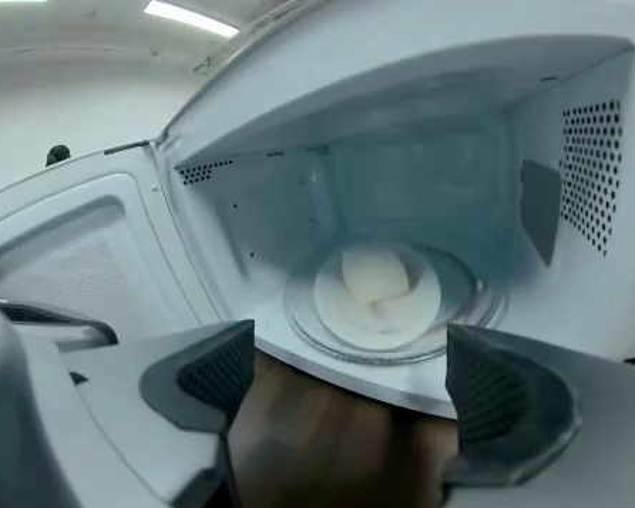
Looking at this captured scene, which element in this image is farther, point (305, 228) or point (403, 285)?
point (305, 228)

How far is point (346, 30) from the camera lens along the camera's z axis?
0.050 m

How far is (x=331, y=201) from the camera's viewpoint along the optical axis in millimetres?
383

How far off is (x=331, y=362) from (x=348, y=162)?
0.309m

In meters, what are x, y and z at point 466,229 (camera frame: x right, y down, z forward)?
(0.225, -0.032, 0.279)

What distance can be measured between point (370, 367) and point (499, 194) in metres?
0.280

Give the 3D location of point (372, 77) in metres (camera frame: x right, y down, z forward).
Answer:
(0.018, -0.065, 0.062)

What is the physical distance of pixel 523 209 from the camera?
160mm

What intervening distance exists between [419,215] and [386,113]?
0.558 feet

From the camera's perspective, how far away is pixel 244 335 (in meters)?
0.086

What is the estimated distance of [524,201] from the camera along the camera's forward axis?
15.4cm

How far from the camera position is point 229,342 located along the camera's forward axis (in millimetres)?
75

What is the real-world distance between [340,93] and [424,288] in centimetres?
17.8

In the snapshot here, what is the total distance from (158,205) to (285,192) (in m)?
0.172

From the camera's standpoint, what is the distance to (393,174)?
12.47 inches

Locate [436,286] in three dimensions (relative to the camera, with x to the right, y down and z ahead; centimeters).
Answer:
(11.0, 3.3, 18.3)

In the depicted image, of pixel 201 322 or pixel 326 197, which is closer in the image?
pixel 201 322

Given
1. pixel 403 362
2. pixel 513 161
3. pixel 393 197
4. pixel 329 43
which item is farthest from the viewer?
pixel 393 197

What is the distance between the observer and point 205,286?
0.217 m

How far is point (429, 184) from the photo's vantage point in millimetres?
290

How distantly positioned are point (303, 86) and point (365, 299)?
18.1 centimetres

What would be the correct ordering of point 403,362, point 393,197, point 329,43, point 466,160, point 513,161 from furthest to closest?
point 393,197 > point 466,160 > point 513,161 > point 403,362 > point 329,43

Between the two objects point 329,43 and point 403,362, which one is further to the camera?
point 403,362
